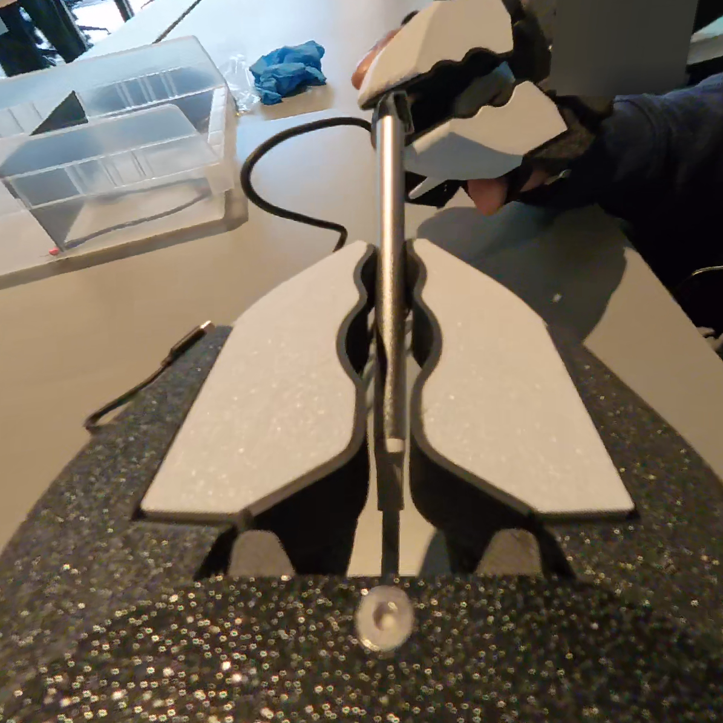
In this picture, how far from the camera is the point at (217, 655)? In cm, please. Reply in plain English. -> Judging by eye, the point at (217, 655) is 5.2 cm from the camera.
If I'm looking through this camera, how far away is the point at (325, 628)? In cm, please. Reply in plain English. -> Looking through the camera, the point at (325, 628) is about 5.3 cm away.
Can you tell if the point at (69, 496) is more than 17 cm away from the camera? -> no
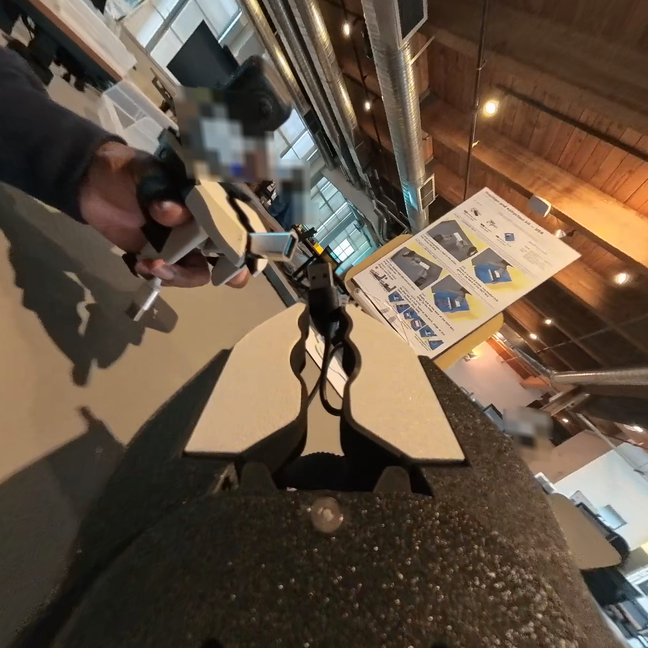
In this picture, how far from the camera is the point at (255, 483)? In cm, please. Reply in plain English. -> Judging by eye, the point at (255, 483) is 5.7 cm from the camera.
If I'm looking through this camera, how far away is the point at (525, 203)? In cm, please. Reply in plain English. -> Looking through the camera, the point at (525, 203) is about 387.3 cm away.
Can you tell if the point at (431, 38) is more than 200 cm away from the camera? -> yes
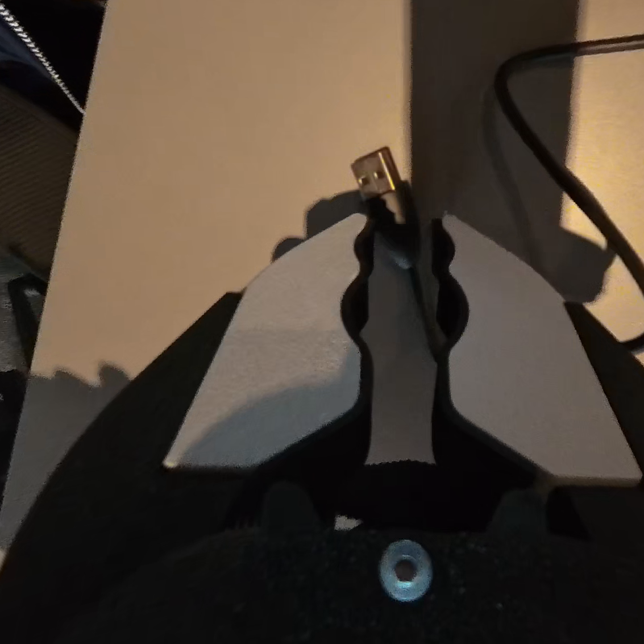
In this picture, how far from the camera is the point at (266, 452)? In cm, please. Reply in plain English. -> Judging by eye, the point at (266, 452) is 7.2 cm from the camera.
If I'm looking through this camera, how far away is the point at (162, 176)? In cm, please. Reply in plain English. -> Looking through the camera, the point at (162, 176) is about 17.5 cm away.
Can you tell if the point at (325, 197) is more than 20 cm away from the camera? -> no
